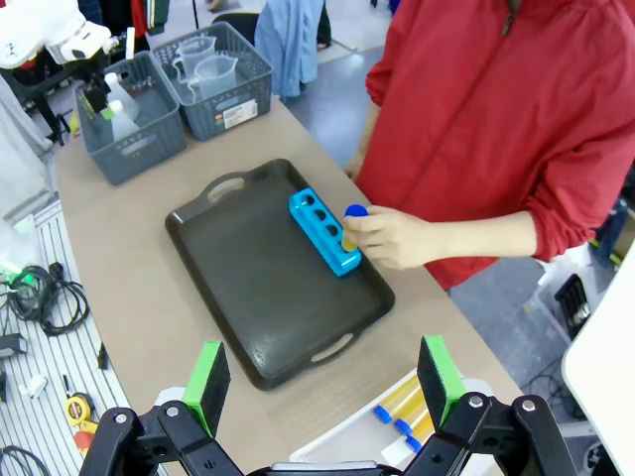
1. Tell me if the point at (x=106, y=386) is beyond 100 cm from the camera.
no
2. Tell me if the point at (x=275, y=325) is beyond 80 cm from the camera.
no
3. Tell me if the point at (x=235, y=160) is beyond 30 cm from the camera.
yes
